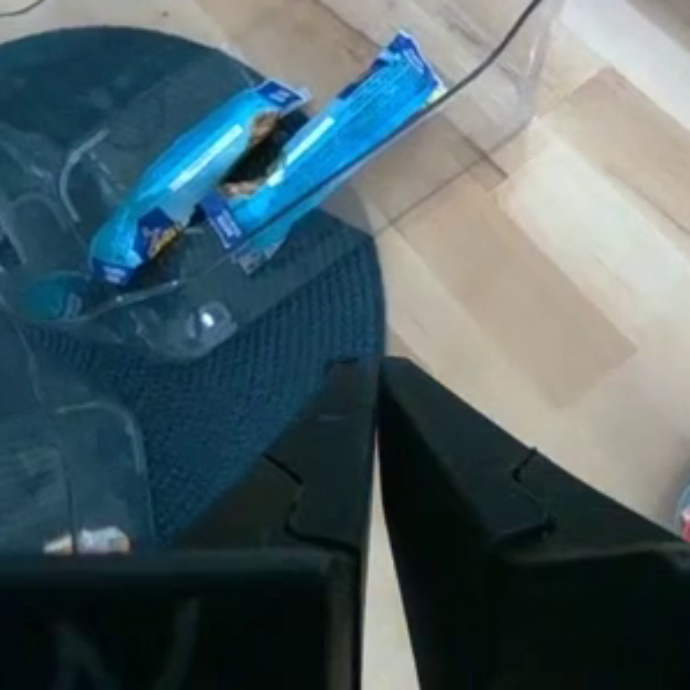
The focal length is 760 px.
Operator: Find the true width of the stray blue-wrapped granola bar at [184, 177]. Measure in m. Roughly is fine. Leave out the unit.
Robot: 0.03
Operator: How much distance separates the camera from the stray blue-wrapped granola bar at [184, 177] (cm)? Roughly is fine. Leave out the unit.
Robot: 36
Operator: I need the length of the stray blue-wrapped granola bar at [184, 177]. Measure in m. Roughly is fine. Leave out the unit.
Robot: 0.13
